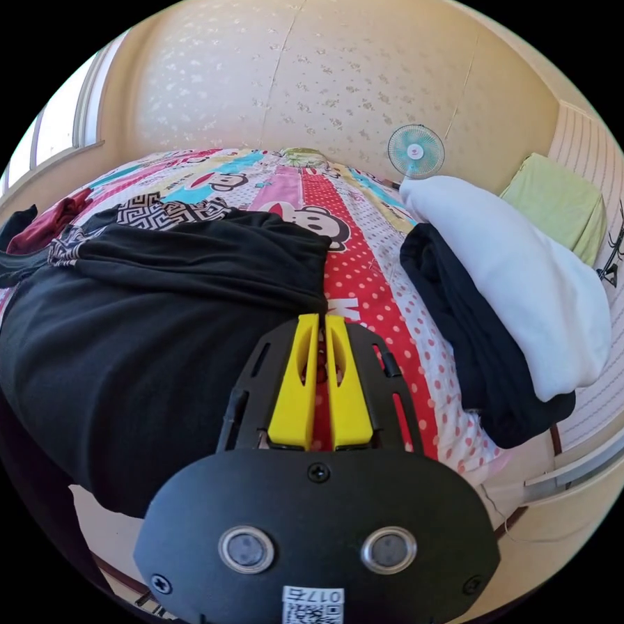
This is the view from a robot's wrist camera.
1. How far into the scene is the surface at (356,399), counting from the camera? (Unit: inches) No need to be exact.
about 3 in
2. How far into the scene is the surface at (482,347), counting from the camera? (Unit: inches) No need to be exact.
about 5 in
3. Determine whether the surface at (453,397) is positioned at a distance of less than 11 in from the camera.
yes
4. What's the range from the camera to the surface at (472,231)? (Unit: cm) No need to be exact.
about 14 cm
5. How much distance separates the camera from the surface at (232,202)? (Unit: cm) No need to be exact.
about 33 cm
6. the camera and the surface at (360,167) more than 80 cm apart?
yes
